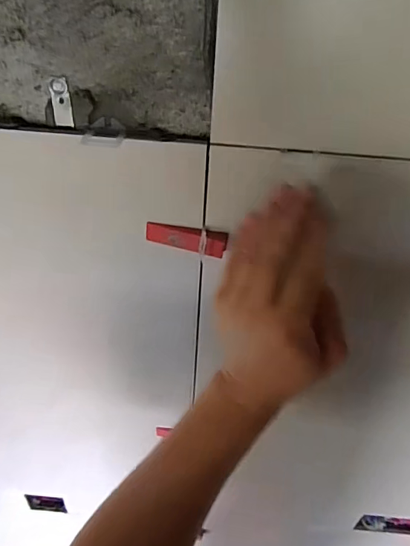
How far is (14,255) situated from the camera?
1.132 meters

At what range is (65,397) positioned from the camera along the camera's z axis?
1.298 meters

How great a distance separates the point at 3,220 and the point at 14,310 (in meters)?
0.242

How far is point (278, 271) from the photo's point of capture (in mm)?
283

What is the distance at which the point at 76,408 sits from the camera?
1.312 m

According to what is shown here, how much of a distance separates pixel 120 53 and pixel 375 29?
11.16 inches

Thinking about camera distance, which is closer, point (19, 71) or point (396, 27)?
point (19, 71)

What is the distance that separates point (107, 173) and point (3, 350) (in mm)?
546

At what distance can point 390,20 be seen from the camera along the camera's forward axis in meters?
0.442

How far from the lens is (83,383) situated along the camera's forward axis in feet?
4.331

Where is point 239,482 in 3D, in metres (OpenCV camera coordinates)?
(0.082, 0.497, 1.038)

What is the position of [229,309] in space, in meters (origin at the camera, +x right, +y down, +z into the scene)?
(0.017, 0.026, 0.309)

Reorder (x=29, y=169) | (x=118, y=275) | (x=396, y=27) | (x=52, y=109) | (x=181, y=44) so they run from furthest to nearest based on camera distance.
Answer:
(x=118, y=275) > (x=29, y=169) > (x=396, y=27) > (x=52, y=109) > (x=181, y=44)

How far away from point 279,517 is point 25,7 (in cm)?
111.3

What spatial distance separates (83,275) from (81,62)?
98.3 centimetres

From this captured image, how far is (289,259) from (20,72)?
0.252m

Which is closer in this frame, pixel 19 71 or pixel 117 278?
pixel 19 71

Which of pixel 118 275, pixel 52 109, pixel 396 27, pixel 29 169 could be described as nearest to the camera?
pixel 52 109

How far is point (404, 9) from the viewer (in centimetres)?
43.4

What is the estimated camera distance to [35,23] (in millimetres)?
316

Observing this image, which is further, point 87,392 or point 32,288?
point 87,392

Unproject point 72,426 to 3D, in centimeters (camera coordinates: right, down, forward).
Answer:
(-39.9, 46.5, 132.2)

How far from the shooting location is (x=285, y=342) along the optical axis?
0.288m
